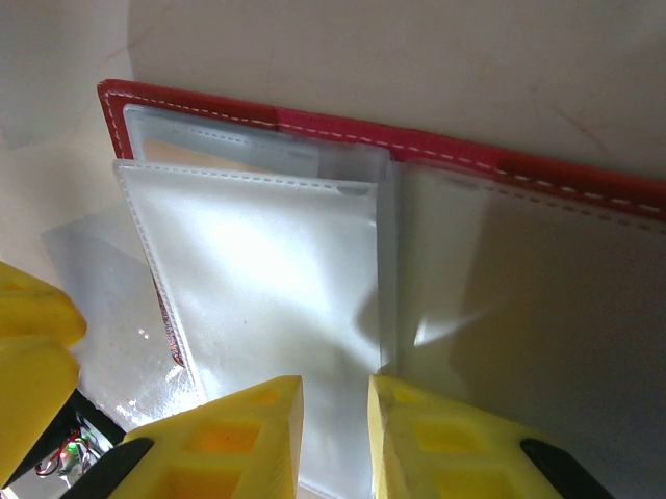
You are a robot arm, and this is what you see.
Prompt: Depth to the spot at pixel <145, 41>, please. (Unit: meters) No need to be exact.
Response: Its depth is about 0.10 meters.

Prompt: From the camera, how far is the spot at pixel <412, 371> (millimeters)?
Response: Roughly 89 millimeters.

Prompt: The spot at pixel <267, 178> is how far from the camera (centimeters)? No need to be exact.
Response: 8 centimeters.

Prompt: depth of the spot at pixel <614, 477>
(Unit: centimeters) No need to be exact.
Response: Approximately 7 centimeters.

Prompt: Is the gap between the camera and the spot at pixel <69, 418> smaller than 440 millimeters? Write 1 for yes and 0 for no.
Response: 1

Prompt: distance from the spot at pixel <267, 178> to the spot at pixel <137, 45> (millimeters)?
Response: Approximately 53 millimeters.

